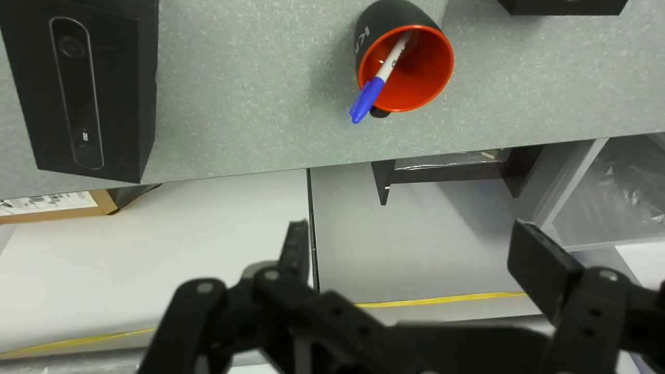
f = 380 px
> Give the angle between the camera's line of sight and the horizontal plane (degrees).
41 deg
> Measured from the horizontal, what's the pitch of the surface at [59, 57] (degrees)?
1 deg
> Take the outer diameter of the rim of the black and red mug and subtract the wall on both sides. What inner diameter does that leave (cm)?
8 cm
